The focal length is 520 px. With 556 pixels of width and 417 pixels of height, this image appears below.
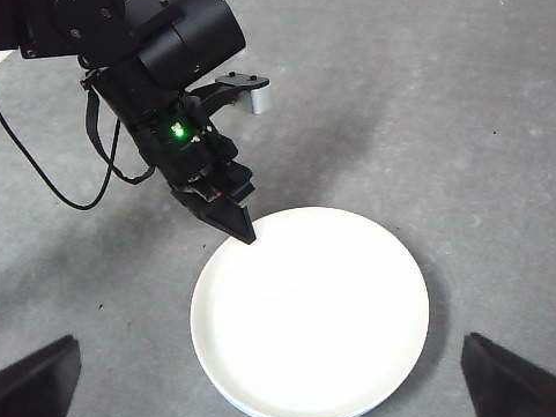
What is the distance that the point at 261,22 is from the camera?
809 mm

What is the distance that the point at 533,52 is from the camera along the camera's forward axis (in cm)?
64.9

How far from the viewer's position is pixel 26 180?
0.676m

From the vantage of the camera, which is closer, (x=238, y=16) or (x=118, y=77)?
(x=118, y=77)

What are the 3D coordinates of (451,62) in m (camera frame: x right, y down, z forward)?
(0.217, -0.182, 0.665)

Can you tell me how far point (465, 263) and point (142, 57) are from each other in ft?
1.087

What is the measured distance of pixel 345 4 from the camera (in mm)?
797

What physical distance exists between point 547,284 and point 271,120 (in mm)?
365

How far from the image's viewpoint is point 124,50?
350 millimetres

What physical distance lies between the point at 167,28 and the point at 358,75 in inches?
14.87

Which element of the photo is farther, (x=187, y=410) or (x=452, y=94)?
(x=452, y=94)

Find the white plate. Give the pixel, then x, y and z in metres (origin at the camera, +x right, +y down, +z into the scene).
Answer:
(313, 314), at (0.033, 0.098, 0.475)

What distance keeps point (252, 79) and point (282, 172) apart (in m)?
0.186

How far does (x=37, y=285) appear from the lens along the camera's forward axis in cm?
56.1

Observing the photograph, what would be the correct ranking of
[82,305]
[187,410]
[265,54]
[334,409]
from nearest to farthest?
[334,409] < [187,410] < [82,305] < [265,54]

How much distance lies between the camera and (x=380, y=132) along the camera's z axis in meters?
0.613

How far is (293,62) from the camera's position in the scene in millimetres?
729

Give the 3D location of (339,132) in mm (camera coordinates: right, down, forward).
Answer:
(73, -91, 626)
